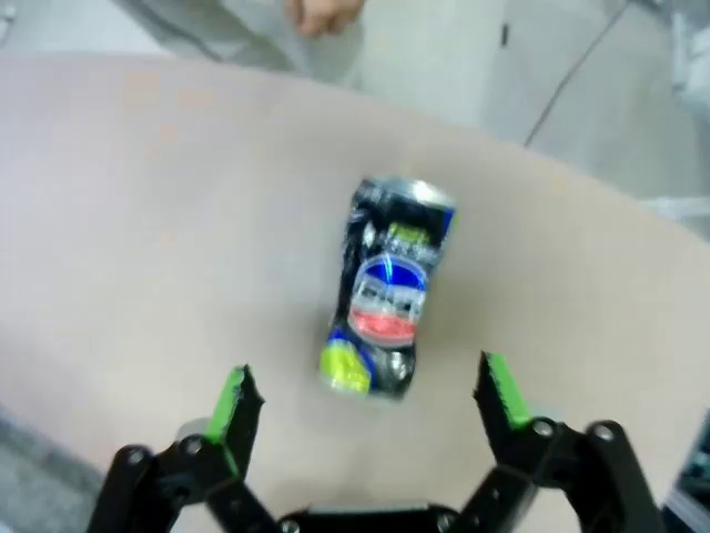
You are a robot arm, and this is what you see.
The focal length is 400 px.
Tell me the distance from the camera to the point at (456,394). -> 0.220 metres
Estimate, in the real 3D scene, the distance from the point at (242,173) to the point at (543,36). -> 1.051 metres
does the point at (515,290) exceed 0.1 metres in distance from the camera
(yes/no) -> yes
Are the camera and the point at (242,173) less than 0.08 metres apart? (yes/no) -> no
